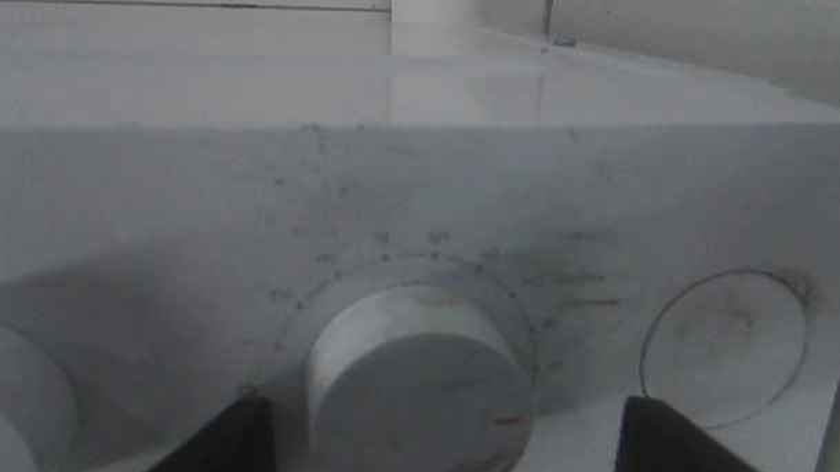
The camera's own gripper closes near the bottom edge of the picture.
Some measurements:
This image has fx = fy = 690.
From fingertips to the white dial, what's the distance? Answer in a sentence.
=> The gap from the gripper tips to the white dial is around 1.7 centimeters.
